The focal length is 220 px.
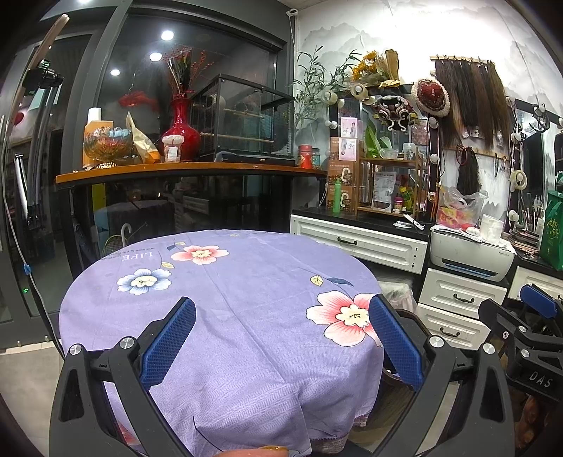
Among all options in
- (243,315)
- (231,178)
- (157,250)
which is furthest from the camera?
(231,178)

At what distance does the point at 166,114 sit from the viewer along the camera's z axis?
1123mm

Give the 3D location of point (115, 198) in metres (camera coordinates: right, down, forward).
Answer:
(-1.302, -0.287, 1.297)

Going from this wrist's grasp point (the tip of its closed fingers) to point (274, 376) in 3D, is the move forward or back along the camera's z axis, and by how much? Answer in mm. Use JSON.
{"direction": "forward", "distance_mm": 78}

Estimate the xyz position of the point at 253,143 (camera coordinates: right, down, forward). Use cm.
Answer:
(-17.9, -55.9, 122.2)

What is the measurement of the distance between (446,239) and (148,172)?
1189 millimetres

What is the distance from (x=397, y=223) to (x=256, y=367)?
0.939 m

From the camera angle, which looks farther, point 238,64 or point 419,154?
point 238,64

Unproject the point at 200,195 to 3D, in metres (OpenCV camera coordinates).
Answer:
(-0.893, -0.430, 2.198)

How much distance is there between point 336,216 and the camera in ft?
3.553

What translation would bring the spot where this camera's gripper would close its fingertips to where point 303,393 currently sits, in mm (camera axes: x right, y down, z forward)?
(22, 135, 55)

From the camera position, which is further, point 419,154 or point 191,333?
point 419,154

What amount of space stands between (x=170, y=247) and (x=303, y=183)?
1.275 metres

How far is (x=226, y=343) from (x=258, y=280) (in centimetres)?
20.1

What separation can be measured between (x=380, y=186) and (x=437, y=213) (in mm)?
369

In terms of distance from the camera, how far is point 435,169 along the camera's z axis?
0.914 meters

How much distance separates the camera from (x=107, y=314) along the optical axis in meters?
0.264

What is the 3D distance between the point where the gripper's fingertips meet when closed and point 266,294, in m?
0.279

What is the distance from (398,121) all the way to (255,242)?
1054mm

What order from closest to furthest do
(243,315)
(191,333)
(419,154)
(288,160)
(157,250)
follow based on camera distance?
(191,333), (243,315), (157,250), (419,154), (288,160)

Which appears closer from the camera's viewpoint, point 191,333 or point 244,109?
point 191,333

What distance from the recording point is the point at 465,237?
23.79 inches

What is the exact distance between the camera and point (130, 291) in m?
0.350

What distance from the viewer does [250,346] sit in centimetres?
25.8

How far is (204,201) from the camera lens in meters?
2.055

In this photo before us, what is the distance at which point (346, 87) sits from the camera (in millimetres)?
1189

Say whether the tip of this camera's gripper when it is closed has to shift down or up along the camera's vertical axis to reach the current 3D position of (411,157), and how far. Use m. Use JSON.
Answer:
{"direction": "up", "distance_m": 0.420}
